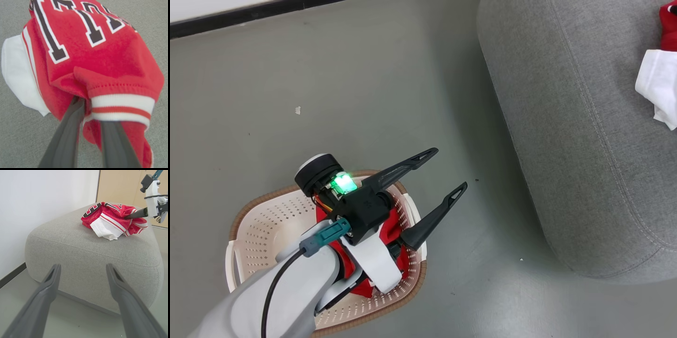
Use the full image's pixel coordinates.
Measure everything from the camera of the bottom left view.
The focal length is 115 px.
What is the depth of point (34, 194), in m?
0.63
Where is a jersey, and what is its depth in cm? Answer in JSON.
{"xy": [109, 219], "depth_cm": 37.1}
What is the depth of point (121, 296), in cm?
7.4
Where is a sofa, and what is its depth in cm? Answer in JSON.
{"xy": [88, 252], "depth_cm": 36.7}
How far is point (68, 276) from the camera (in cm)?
40.6
